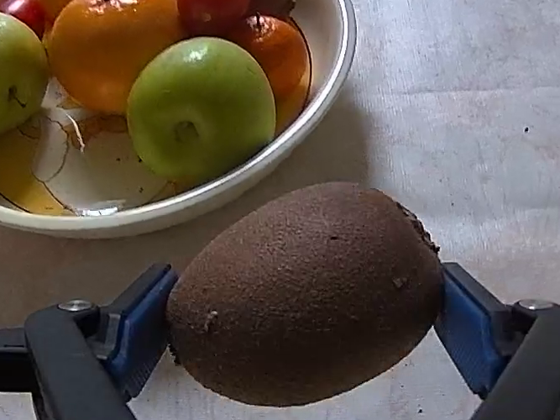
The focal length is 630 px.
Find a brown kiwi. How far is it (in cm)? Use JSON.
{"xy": [306, 293], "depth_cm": 11.2}
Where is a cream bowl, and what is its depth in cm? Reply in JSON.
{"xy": [342, 23], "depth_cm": 25.6}
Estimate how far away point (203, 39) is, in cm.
22.0
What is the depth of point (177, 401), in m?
0.185
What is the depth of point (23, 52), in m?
0.244
